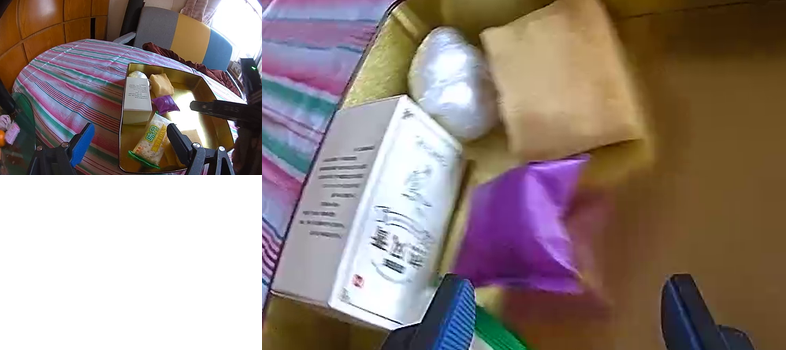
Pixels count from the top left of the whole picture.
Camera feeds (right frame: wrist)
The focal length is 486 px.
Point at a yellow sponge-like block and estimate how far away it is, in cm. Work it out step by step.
Position in the image: (566, 70)
Opposite edges: (497, 93), (624, 59)
Size in pixels = sqrt((624 - 497)^2 + (93 - 59)^2) = 131 px
Actual size ≈ 5.7 cm
Depth = focal length * actual size / size in pixels = 486 * 5.7 / 131 = 21.1 cm
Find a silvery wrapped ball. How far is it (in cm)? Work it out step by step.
Position in the image: (450, 83)
Opposite edges: (432, 117), (483, 56)
Size in pixels = sqrt((483 - 432)^2 + (117 - 56)^2) = 80 px
Actual size ≈ 3.9 cm
Depth = focal length * actual size / size in pixels = 486 * 3.9 / 80 = 23.7 cm
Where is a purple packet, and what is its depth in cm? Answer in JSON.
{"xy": [526, 222], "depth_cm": 16.9}
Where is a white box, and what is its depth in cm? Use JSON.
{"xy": [377, 214], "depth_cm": 18.5}
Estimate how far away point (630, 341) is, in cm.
16.6
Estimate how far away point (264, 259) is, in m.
0.282
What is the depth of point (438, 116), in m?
0.223
